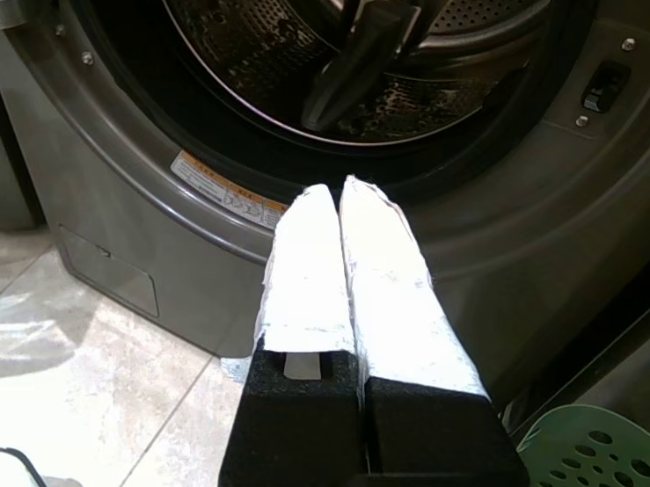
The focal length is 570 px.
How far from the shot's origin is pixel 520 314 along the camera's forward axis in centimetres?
53.8

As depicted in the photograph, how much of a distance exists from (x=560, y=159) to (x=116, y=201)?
0.485m

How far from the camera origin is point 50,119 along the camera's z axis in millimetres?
611

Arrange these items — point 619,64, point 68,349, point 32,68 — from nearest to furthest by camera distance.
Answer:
point 619,64 < point 32,68 < point 68,349

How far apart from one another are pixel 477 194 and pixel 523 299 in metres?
0.106

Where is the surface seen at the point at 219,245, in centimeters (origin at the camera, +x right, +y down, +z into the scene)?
(-11.8, 0.2, 62.6)

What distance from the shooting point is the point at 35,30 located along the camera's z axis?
0.539m

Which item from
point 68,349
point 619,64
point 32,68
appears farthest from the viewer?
point 68,349

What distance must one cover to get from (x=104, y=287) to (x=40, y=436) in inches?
8.77

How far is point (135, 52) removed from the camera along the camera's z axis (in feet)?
1.812

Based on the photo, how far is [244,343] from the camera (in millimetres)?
771

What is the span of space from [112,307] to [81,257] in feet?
0.351

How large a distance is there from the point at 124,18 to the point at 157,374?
50.2cm

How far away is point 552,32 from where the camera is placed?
1.242 feet

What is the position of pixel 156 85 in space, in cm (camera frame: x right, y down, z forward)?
(-17.4, -16.3, 56.8)

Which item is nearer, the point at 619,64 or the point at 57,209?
the point at 619,64

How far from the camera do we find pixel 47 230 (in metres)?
0.939

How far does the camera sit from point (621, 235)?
17.14 inches

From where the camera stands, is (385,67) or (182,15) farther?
(385,67)

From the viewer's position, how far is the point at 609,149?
41.7 centimetres

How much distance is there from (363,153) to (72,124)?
0.317m

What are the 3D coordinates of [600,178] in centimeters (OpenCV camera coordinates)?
(19.9, -4.8, 42.1)

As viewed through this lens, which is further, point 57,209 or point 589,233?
point 57,209
